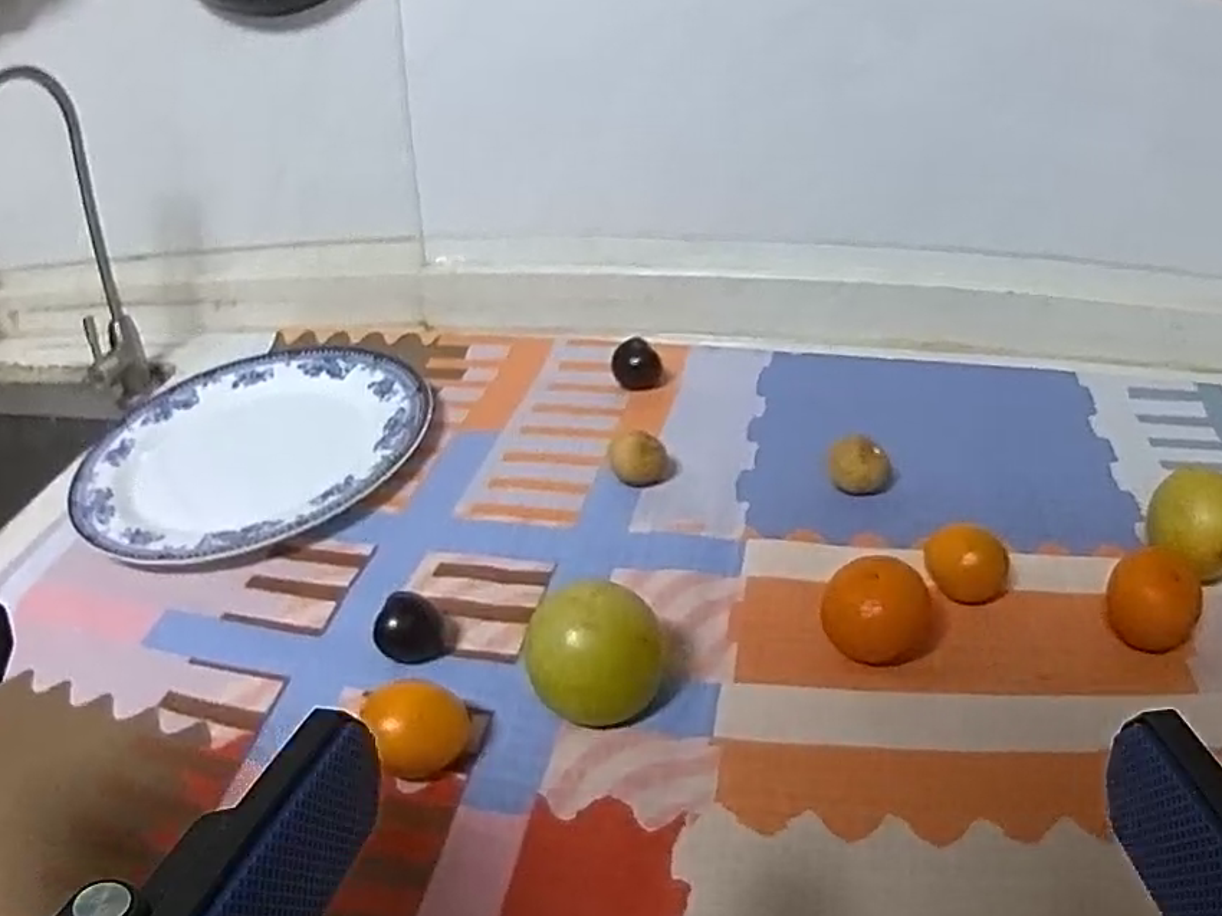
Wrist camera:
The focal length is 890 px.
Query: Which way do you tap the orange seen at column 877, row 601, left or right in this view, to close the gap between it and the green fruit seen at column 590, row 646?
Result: left
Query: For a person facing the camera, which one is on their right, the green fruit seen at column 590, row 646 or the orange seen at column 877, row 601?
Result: the green fruit
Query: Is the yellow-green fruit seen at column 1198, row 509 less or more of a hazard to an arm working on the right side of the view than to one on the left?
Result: more
